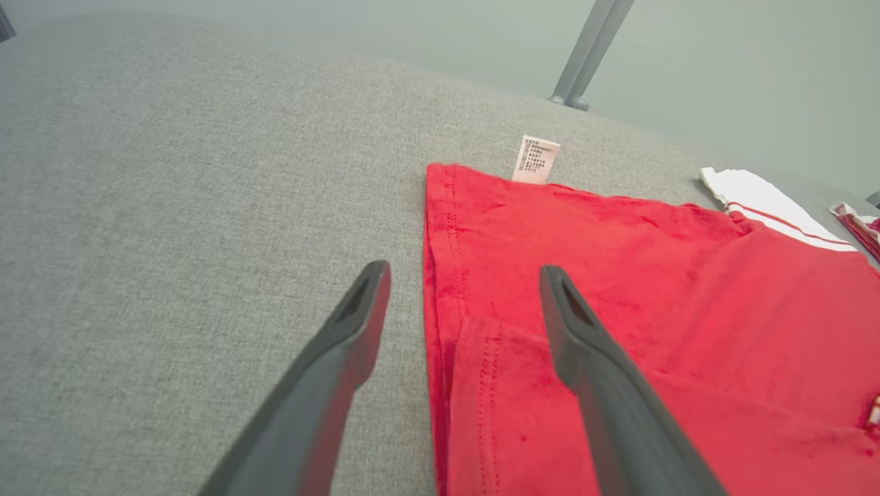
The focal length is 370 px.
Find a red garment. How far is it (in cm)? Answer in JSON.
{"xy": [763, 327], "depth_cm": 22.6}
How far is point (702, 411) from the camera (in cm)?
17.9
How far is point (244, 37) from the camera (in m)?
0.306
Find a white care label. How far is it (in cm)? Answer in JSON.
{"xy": [539, 150], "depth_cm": 23.8}
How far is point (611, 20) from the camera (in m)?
0.593
